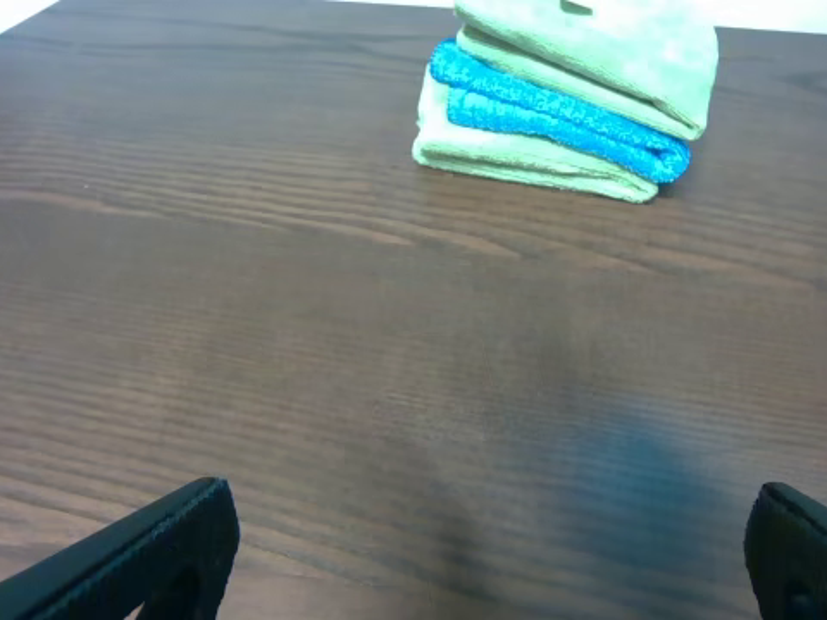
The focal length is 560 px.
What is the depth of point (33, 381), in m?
0.263
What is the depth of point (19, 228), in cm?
33.7
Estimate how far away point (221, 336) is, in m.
0.280
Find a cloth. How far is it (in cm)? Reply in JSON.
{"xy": [626, 54], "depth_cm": 30.3}
